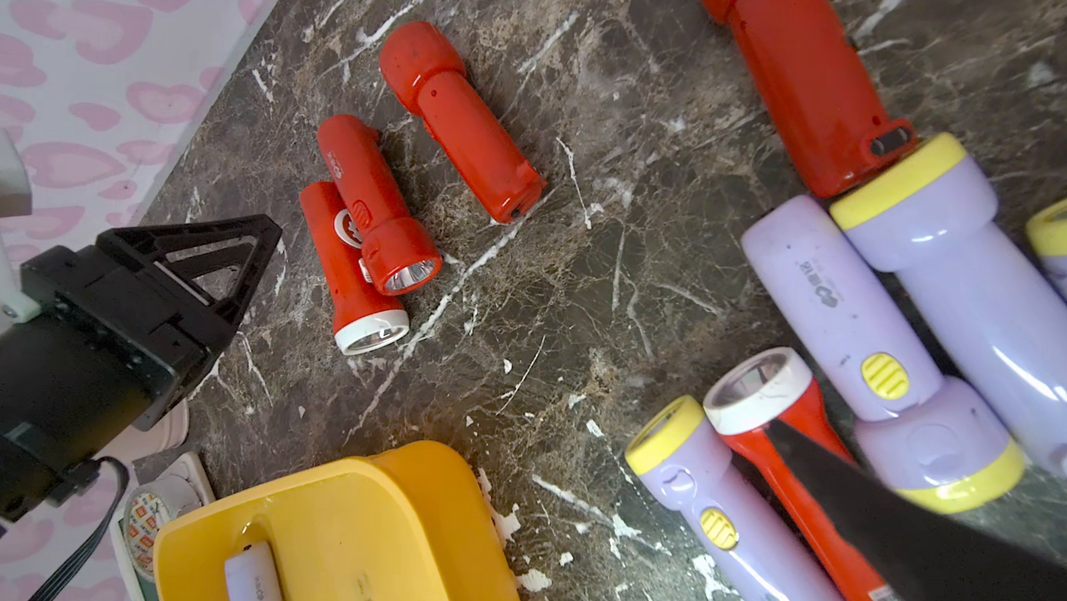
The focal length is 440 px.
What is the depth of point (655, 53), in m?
0.251
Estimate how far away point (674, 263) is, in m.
0.238
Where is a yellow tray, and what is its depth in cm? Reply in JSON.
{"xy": [380, 533], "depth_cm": 33.3}
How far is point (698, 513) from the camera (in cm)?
19.2
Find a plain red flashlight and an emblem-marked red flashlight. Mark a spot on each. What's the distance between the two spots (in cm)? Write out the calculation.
Plain red flashlight: at (424, 70), depth ≈ 26.0 cm
Emblem-marked red flashlight: at (397, 251), depth ≈ 27.4 cm
Offset across the image ≈ 10.1 cm
Depth offset = 27.4 - 26.0 = 1.4 cm
Distance = √(offset across the image² + depth offset²) = √(10.1² + 1.4²) = 10.2 cm
